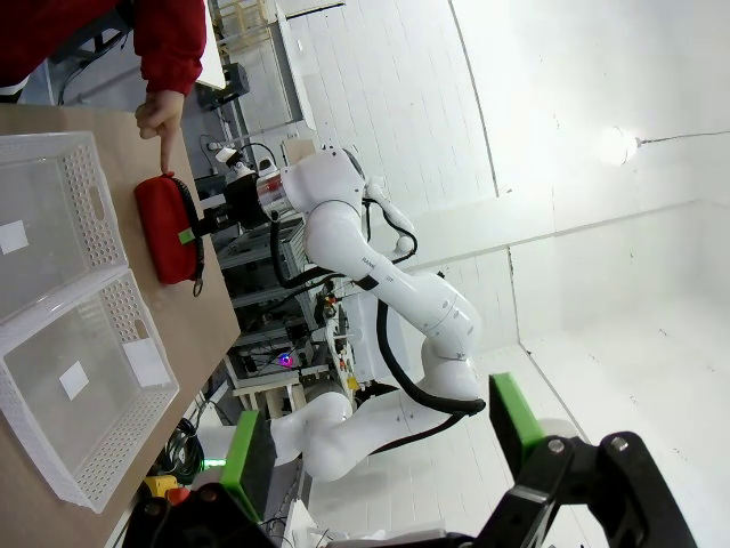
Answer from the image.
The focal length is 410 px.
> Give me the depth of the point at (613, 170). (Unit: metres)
4.250 m
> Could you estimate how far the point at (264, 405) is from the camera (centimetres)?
306.9 cm
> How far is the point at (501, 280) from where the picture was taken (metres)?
4.763 m
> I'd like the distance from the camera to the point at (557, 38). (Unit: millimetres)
3745 mm
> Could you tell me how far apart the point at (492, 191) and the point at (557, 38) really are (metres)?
1.983 m
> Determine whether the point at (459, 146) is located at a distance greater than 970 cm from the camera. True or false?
false
